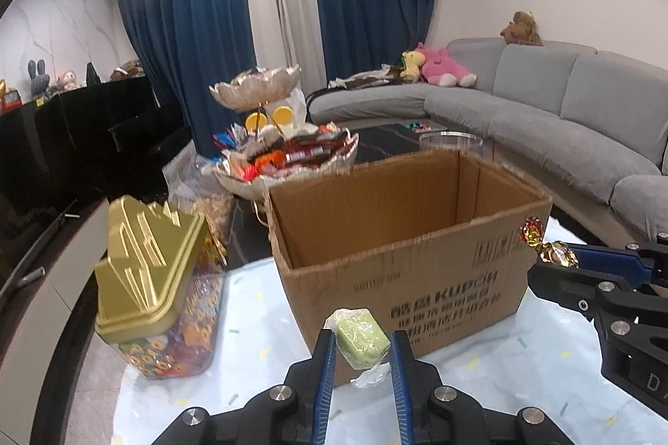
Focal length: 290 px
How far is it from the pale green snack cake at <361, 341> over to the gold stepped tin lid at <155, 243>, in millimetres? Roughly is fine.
272mm.
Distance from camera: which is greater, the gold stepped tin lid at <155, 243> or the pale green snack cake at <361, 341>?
The gold stepped tin lid.
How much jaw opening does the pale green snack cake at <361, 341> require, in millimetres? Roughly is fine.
20mm.
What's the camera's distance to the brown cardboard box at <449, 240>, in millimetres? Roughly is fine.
192mm.
